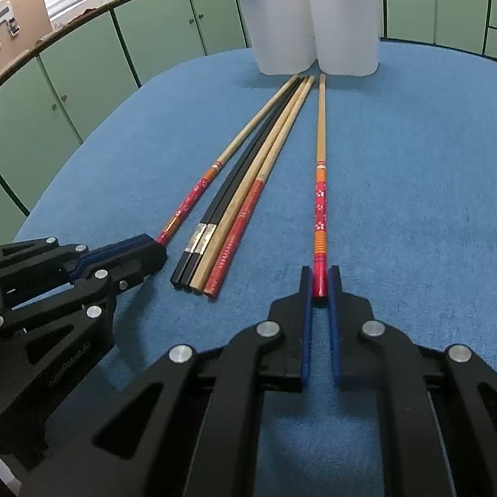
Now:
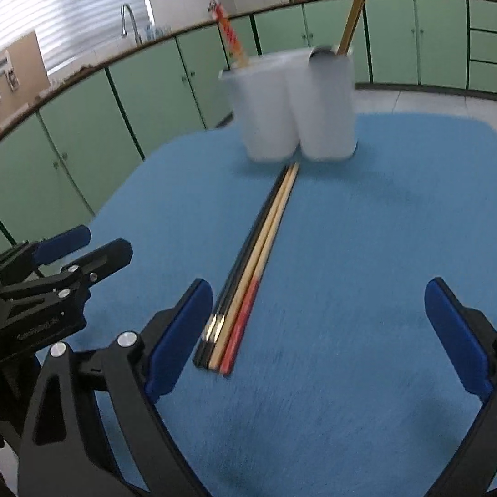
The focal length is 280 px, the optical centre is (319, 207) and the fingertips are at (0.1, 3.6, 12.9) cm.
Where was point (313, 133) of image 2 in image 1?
[333, 46]
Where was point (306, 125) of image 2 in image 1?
[326, 38]
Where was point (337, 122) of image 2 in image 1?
[360, 36]
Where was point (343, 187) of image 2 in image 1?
[363, 98]
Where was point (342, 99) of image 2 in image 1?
[367, 12]
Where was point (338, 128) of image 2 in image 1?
[361, 43]
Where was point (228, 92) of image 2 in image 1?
[243, 0]
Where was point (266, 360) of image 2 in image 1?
[265, 278]
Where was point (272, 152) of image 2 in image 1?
[286, 65]
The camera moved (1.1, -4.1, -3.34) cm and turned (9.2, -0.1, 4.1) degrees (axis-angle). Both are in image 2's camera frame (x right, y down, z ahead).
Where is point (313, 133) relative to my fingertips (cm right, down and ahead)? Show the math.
Match in image 1: (333, 46)
Lens distortion: too large to triangulate
Depth ≈ 30.8 cm
Right of the camera ≈ -0.6 cm
Down from the camera ≈ -8.3 cm
From the fingertips = (right, down, depth) - fingertips = (-0.6, -8.3, 30.8) - (0.1, 3.6, 12.9) = (-0.7, -11.9, 17.9) cm
Between the fingers? no
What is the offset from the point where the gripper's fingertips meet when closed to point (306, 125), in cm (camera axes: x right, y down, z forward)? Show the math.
Match in image 1: (326, 38)
Lens distortion: too large to triangulate
Depth ≈ 30.6 cm
Right of the camera ≈ -1.4 cm
Down from the camera ≈ -9.2 cm
From the fingertips = (right, down, depth) - fingertips = (-1.4, -9.2, 30.6) - (0.1, 3.6, 12.9) = (-1.5, -12.8, 17.7) cm
Between the fingers? no
